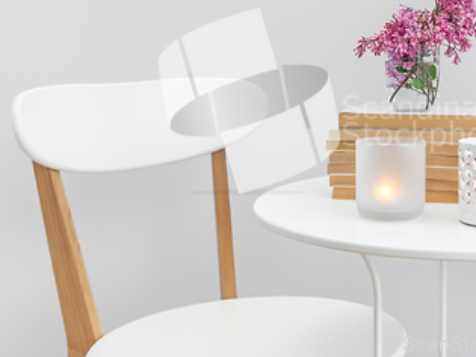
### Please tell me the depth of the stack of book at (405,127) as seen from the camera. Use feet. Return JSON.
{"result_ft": 4.0}

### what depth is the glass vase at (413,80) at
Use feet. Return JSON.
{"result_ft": 4.1}

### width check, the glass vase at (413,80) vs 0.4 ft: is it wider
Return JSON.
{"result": false}

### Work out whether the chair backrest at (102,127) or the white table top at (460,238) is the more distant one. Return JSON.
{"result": "chair backrest"}

